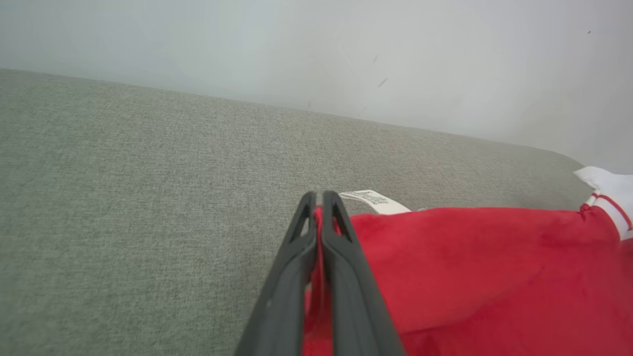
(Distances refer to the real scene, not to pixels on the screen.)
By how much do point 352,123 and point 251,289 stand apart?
0.238 m

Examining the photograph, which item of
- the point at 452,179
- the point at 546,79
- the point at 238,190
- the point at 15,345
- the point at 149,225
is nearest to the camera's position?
the point at 15,345

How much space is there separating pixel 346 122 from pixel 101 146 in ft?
0.782

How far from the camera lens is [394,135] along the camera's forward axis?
1.109ft

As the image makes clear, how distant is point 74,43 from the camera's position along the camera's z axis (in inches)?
12.74

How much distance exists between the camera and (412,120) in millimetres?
542

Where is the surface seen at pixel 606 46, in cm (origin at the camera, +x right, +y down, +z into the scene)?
(58.0, -26.3, 52.0)

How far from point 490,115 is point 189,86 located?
579mm

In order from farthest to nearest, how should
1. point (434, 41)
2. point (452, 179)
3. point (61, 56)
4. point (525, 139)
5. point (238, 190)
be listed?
1. point (525, 139)
2. point (434, 41)
3. point (61, 56)
4. point (452, 179)
5. point (238, 190)

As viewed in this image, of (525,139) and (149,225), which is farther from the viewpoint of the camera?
(525,139)

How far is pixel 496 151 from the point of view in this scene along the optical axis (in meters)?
0.409

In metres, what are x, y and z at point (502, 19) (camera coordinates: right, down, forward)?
(0.301, -0.258, 0.435)

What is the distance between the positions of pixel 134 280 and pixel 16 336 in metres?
0.044

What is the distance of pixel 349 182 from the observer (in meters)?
0.227

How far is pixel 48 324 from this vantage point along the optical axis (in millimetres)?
106

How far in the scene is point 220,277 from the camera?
0.463ft

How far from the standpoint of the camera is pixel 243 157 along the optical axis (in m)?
0.212

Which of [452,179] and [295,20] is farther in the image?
[295,20]

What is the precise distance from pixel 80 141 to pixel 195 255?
11.7cm

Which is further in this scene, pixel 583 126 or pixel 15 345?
pixel 583 126

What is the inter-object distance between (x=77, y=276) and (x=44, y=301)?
0.57 inches

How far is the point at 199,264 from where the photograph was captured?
142 mm

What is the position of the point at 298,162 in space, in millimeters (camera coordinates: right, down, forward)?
(-15, -12, 227)
